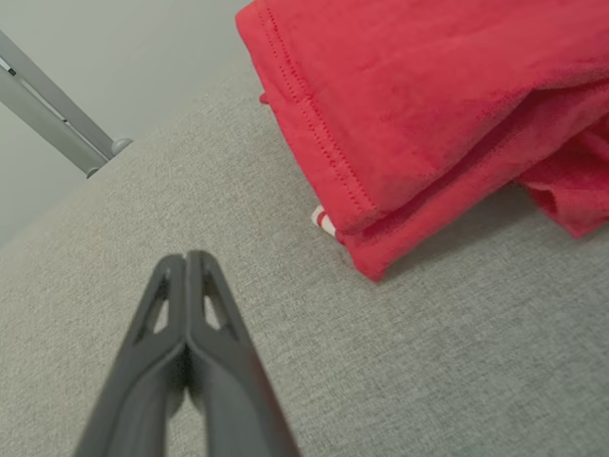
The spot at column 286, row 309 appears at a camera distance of 23 centimetres.
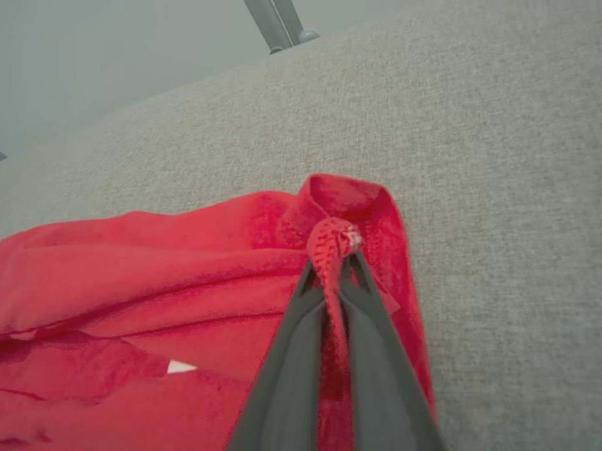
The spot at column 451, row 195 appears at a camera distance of 12 centimetres.
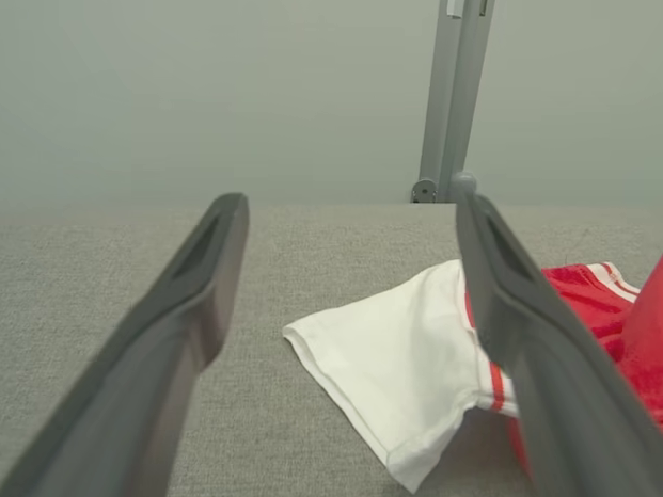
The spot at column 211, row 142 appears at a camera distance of 69 centimetres.
